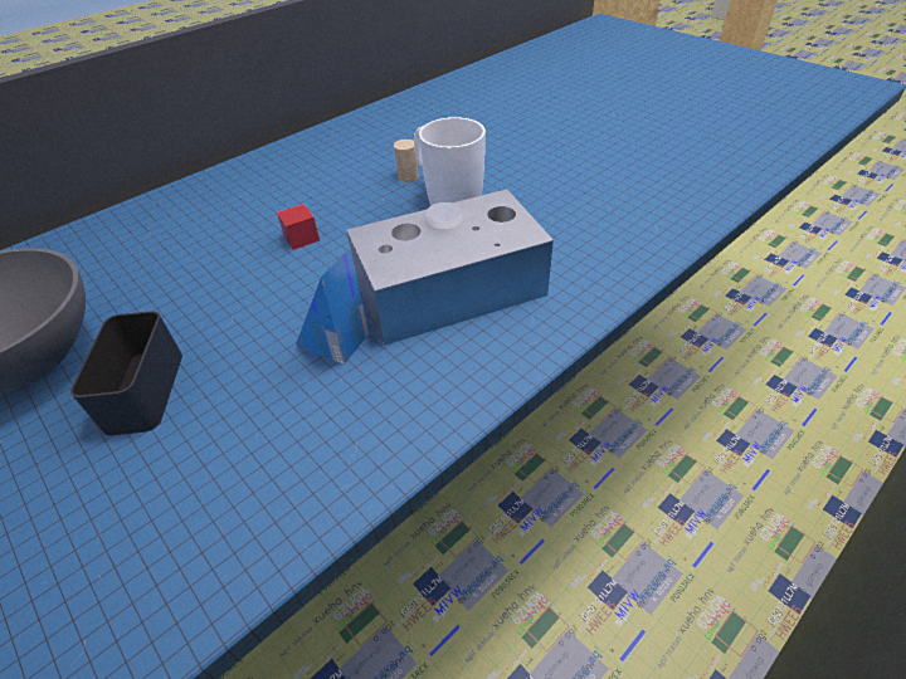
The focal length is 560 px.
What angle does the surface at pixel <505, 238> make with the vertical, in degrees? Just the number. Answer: 89
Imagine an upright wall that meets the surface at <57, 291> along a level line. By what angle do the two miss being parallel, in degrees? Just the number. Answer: 33
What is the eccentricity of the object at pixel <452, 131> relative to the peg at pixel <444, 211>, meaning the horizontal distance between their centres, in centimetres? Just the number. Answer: 15.4
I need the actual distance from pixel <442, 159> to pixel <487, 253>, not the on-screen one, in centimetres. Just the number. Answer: 18.6
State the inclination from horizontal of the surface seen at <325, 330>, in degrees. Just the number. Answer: 90
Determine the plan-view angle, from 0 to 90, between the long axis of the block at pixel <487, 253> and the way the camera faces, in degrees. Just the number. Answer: 71
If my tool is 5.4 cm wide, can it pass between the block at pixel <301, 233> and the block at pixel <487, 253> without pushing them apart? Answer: yes
